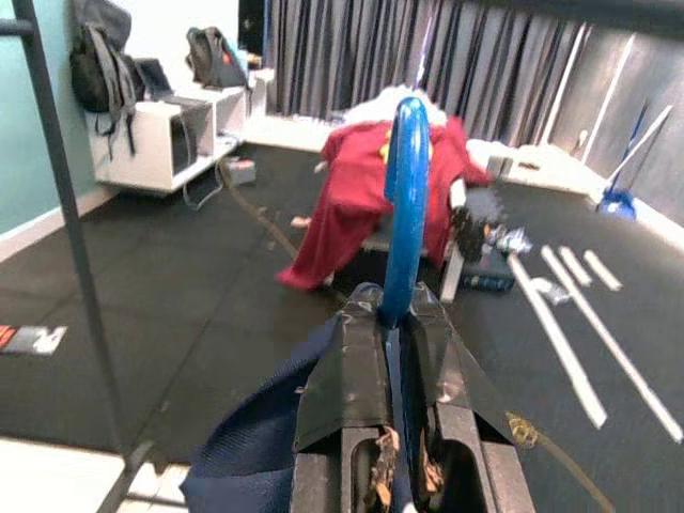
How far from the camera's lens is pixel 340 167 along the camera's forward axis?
4.441 ft

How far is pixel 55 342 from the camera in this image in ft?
3.784

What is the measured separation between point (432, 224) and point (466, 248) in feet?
0.396

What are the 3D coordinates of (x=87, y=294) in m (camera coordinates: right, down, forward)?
(-0.389, 0.066, 0.654)

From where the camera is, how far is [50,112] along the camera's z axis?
22.21 inches

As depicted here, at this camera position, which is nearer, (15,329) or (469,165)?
(15,329)

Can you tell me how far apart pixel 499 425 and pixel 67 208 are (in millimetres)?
698

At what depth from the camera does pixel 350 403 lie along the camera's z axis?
2.58 inches

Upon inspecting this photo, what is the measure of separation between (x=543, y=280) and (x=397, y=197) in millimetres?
1939

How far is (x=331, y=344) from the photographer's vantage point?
0.260ft

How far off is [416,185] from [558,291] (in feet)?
6.225

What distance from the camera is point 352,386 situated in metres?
0.068

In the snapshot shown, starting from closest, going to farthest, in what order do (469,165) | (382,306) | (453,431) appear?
(453,431)
(382,306)
(469,165)

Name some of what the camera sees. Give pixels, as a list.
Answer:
- blue hanger [405,204]

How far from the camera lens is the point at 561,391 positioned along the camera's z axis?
124.0 cm

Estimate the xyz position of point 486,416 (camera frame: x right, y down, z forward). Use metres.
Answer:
(0.023, 0.026, 0.067)

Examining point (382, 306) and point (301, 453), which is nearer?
point (301, 453)

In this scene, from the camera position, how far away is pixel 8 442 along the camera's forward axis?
2.992 ft
